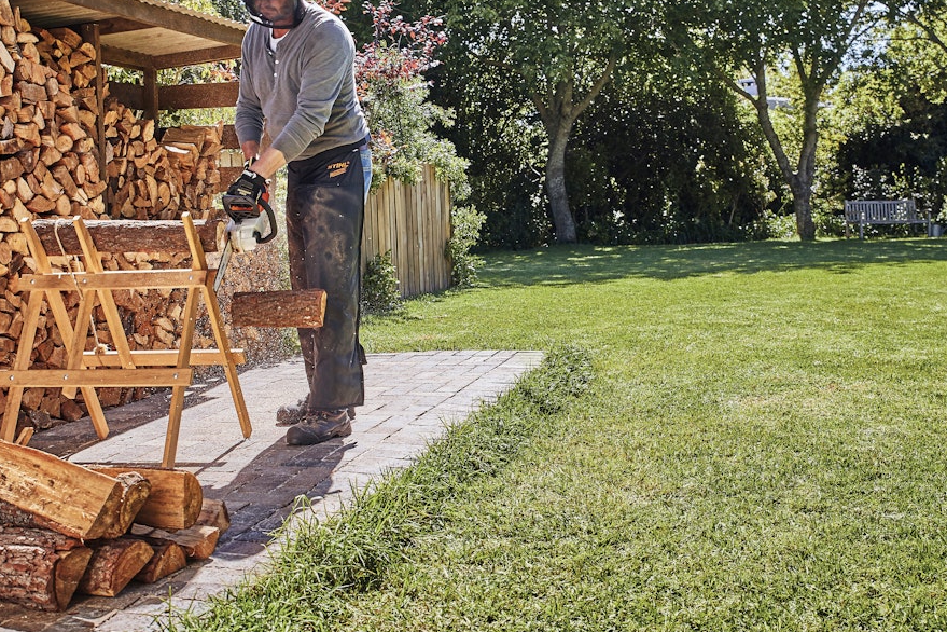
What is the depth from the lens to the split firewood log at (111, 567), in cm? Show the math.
Edges: (84, 594), (139, 539)
Actual span across the view ≈ 20.8 cm
Apparent span = √((139 - 84)² + (594 - 539)²) = 78 px
Focal length ≈ 1030 px
Distance = focal length × actual span / apparent span = 1030 × 20.8 / 78 = 274.7 cm
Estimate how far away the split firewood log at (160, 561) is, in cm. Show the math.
Edges: (134, 579), (183, 548)
Actual span across the view ≈ 16.2 cm
Apparent span = √((183 - 134)² + (579 - 548)²) = 58 px
Distance = focal length × actual span / apparent span = 1030 × 16.2 / 58 = 287.7 cm
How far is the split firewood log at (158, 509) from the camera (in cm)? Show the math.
Edges: (89, 468), (197, 479)
Actual span across the view ≈ 32.0 cm
Apparent span = √((197 - 89)² + (479 - 468)²) = 109 px
Distance = focal length × actual span / apparent span = 1030 × 32.0 / 109 = 302.4 cm
